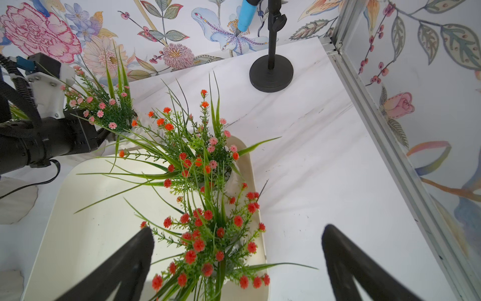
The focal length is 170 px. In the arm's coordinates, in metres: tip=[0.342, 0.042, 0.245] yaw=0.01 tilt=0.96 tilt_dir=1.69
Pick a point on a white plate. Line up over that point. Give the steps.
White plate: pixel (108, 226)
Going straight down, the gripper lands at: (250, 240)
Gap right in the image ≈ -0.303 m
Gap up in the image ≈ 0.023 m
Image right, in the arm's axes = (cos(yaw), sin(yaw)) = (cos(0.01), sin(0.01)) = (1.000, 0.010)
Image up, in the arm's axes = (-sin(yaw), cos(yaw)) = (-0.010, 1.000)
Move = gap right * image right + gap up * image up = -0.303 * (1.000, 0.010) + 0.023 * (-0.010, 1.000) = (-0.303, 0.020) m
New position = tip + move = (0.342, 0.042) + (-0.303, 0.020) = (0.039, 0.062) m
Distance to move = sqrt((-0.303)^2 + 0.020^2) = 0.304 m
Lined up already (within 0.02 m)? 0.304 >= 0.02, so no
